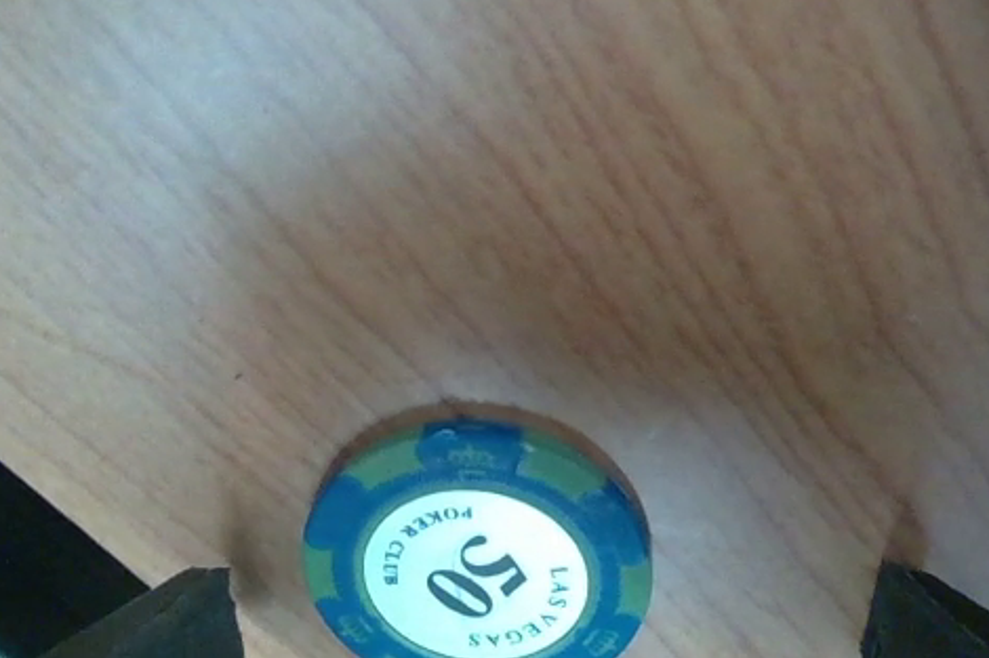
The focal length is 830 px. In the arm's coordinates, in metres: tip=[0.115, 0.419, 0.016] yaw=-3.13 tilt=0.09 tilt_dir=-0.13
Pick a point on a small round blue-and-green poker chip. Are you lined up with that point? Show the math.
Small round blue-and-green poker chip: pixel (478, 558)
Going straight down, the gripper lands at: (555, 612)
Gap right in the image ≈ -0.008 m
Gap up in the image ≈ 0.009 m
Image right, in the arm's axes = (cos(yaw), sin(yaw)) = (cos(-3.13), sin(-3.13)) = (-1.000, -0.012)
Image up, in the arm's axes = (-sin(yaw), cos(yaw)) = (0.012, -1.000)
Move = gap right · image right + gap up · image up = -0.008 · (-1.000, -0.012) + 0.009 · (0.012, -1.000) = (0.008, -0.009) m
Goal = tip + move = (0.115, 0.419) + (0.008, -0.009) = (0.123, 0.410) m
Distance to move = √(0.008² + (-0.009)²) = 0.012 m
Lined up (within 0.02 m)? 0.012 < 0.02, so yes
